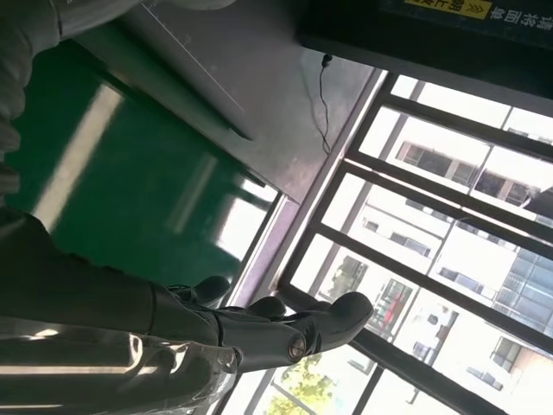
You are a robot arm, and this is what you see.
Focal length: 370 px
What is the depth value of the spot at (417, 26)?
Approx. 445 mm.

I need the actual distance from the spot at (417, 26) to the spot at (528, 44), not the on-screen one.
Approx. 119 mm.

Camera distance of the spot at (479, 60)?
Approx. 411 mm.

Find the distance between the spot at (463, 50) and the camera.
Approx. 421 mm.

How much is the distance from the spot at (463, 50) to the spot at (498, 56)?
Approx. 37 mm.

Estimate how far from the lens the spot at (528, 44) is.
Approx. 393 mm.

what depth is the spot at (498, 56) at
Approx. 402 mm.

